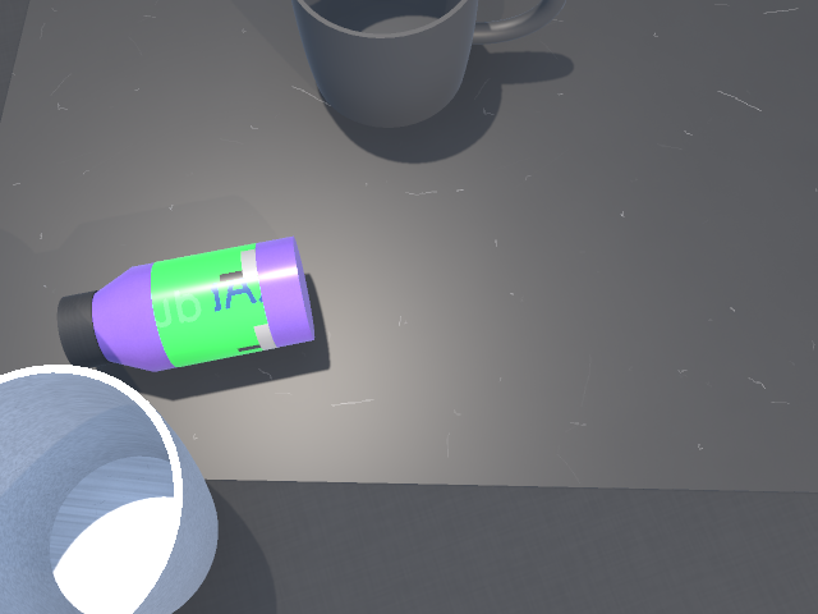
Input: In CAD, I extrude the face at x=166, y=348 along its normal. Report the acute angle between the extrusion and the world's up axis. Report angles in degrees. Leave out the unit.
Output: 60
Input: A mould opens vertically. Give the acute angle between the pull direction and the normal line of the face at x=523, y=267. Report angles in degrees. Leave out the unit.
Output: 0
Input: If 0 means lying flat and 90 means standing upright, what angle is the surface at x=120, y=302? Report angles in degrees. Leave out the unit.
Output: 24
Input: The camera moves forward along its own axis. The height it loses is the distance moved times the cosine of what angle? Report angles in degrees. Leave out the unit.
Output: 21
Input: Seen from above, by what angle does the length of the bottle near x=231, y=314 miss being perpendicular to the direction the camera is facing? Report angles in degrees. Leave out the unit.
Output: 12
